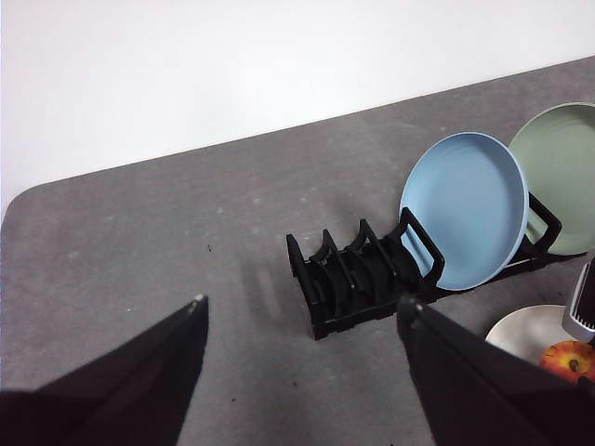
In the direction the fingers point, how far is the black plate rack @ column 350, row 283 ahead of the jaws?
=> Something like 33.0 centimeters.
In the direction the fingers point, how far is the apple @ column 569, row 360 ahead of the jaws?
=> Something like 23.4 centimeters.
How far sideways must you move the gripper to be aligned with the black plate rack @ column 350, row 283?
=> I'd say 5.4 centimeters to the right.
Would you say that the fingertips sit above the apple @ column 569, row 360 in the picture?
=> Yes.
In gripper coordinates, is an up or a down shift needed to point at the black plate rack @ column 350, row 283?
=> You'd move down.
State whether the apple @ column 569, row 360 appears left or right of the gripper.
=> Hmm, right.
